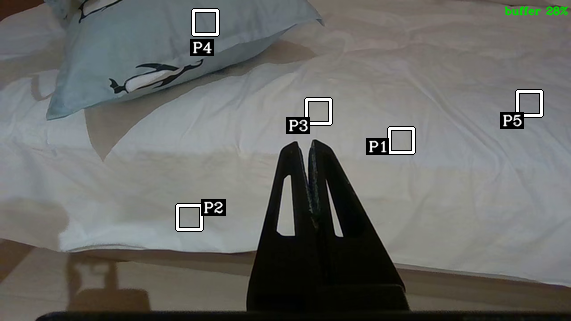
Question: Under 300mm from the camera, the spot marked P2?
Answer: No

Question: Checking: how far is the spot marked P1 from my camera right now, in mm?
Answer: 384mm

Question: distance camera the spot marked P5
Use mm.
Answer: 407mm

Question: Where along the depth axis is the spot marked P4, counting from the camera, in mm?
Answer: 389mm

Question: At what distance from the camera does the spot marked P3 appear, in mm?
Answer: 406mm

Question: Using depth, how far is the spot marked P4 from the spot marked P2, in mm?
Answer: 299mm

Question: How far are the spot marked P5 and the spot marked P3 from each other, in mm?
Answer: 301mm

